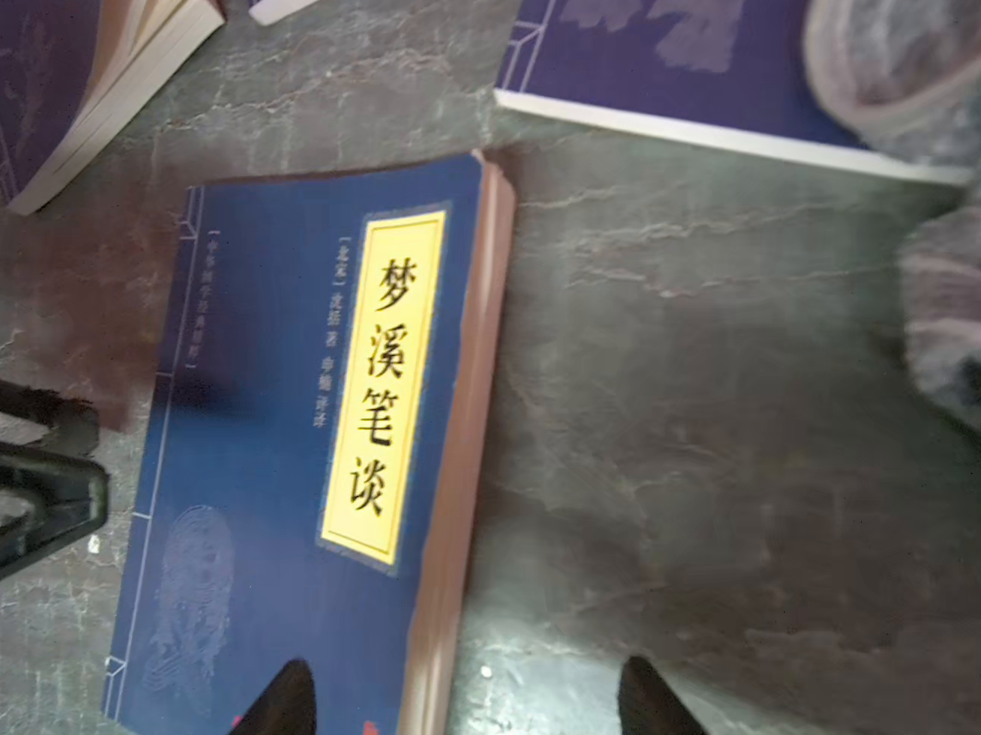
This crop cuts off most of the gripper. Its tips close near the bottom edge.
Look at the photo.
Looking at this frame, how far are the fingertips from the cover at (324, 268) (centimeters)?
12.8 centimetres
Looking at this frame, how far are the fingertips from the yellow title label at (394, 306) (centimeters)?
10.0 centimetres
